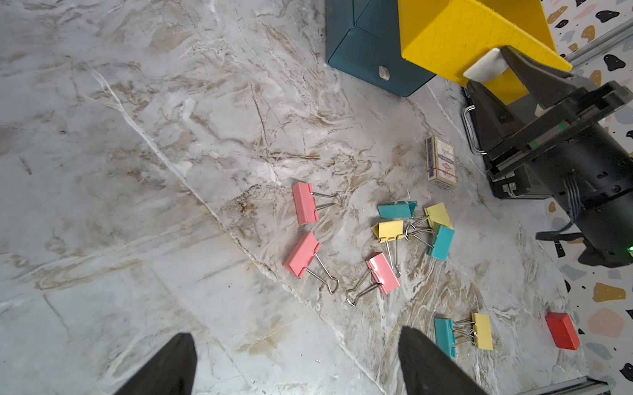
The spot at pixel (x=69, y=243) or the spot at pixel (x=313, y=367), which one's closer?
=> The spot at pixel (x=69, y=243)
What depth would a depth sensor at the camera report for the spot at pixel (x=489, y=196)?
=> 587mm
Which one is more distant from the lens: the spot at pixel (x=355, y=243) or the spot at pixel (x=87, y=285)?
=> The spot at pixel (x=355, y=243)
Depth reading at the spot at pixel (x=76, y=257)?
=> 215mm
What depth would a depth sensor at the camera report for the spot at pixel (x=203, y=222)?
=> 277mm
